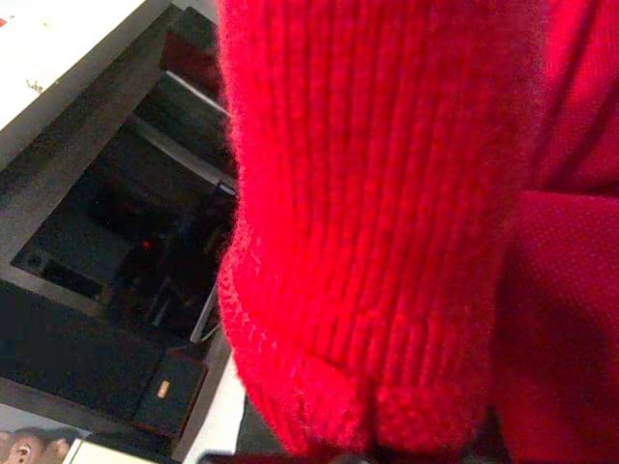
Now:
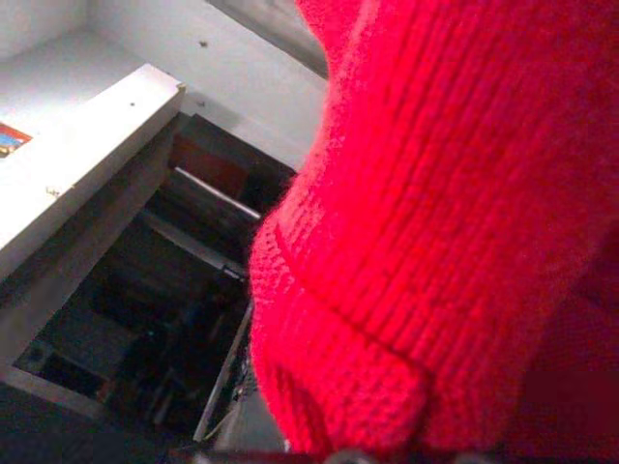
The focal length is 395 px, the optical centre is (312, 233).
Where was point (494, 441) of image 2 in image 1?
on the gripper
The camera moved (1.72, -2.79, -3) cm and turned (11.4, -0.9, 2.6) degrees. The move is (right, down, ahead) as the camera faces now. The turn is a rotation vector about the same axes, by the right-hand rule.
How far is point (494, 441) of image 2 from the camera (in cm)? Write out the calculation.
Match in image 1: it moves with the camera, so can't triangulate
Depth by eye ≈ 9.0 cm
